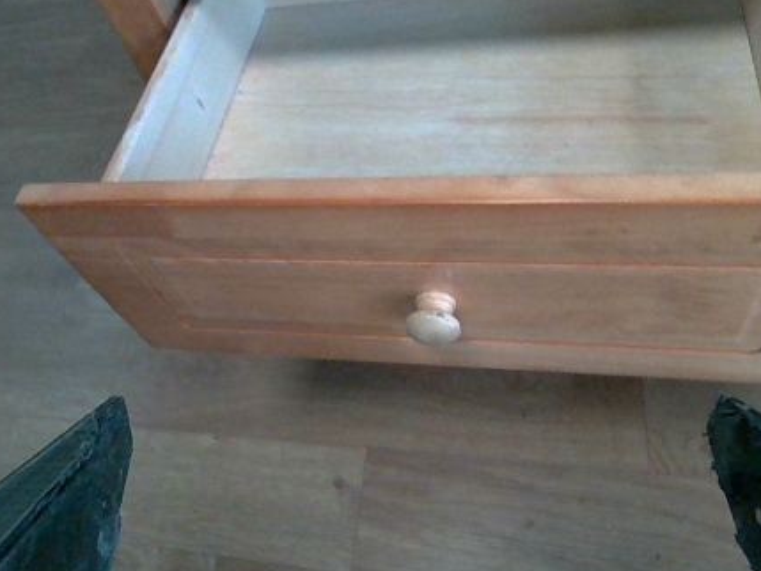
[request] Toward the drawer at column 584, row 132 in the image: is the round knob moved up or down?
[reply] up
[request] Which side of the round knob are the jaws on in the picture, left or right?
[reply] left
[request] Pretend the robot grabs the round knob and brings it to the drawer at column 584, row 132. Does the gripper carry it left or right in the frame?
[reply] right
